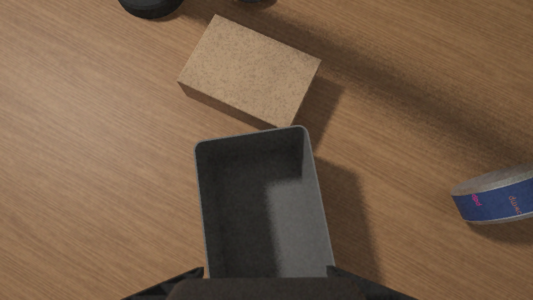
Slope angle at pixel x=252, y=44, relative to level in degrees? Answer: 0 deg
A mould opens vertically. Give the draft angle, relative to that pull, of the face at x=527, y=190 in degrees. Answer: 72 deg
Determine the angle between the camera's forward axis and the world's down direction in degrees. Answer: 12 deg
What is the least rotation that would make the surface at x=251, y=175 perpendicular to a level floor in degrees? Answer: 90 deg
